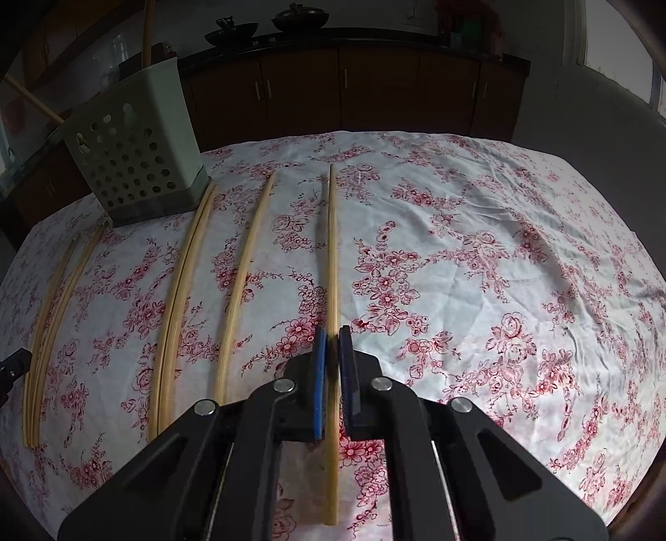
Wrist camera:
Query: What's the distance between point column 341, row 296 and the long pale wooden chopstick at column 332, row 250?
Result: 36 mm
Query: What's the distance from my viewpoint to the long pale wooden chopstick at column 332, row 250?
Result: 169 mm
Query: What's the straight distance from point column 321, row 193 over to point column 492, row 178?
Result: 198 mm
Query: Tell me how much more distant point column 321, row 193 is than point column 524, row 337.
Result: 97 mm
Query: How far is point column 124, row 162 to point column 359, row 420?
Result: 259 mm
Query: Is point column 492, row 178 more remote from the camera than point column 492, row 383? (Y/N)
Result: Y
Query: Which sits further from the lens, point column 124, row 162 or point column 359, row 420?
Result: point column 124, row 162
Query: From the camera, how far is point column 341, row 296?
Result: 148 mm
